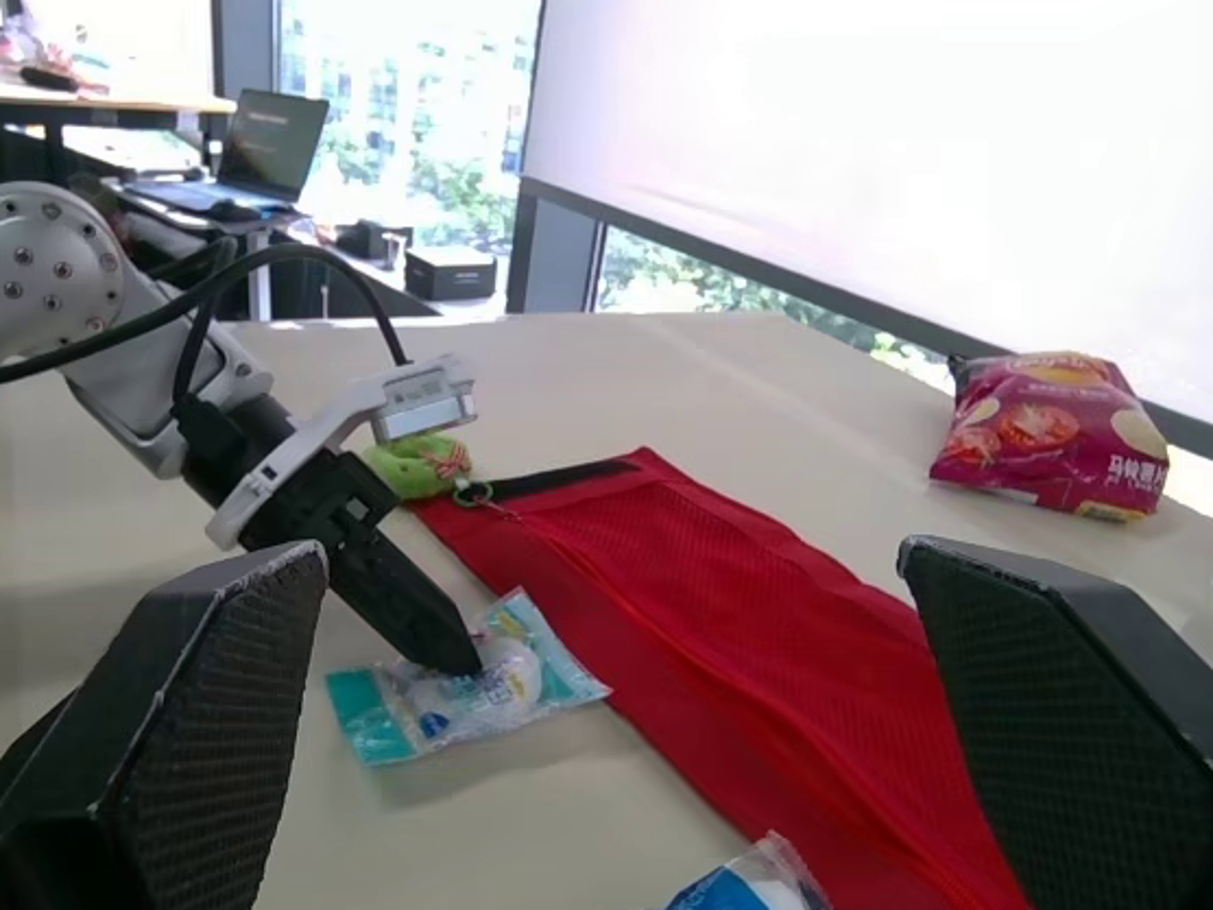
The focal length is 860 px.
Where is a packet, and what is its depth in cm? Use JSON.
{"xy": [402, 710], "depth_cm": 32.9}
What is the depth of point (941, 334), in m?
0.919
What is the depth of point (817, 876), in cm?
27.9
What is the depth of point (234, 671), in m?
0.076
